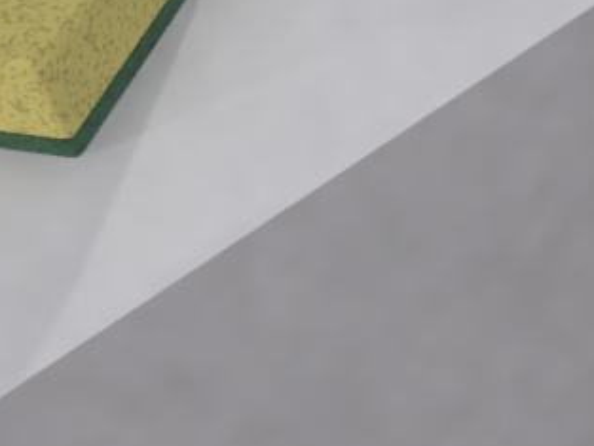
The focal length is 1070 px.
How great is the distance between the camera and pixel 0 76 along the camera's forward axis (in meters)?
0.267

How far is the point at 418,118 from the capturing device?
271 millimetres

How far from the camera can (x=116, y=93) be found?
0.966 feet

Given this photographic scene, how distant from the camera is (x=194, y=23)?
12.47 inches

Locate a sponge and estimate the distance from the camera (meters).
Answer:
(38,0), 0.279 meters

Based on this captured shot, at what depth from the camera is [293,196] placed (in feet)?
0.853
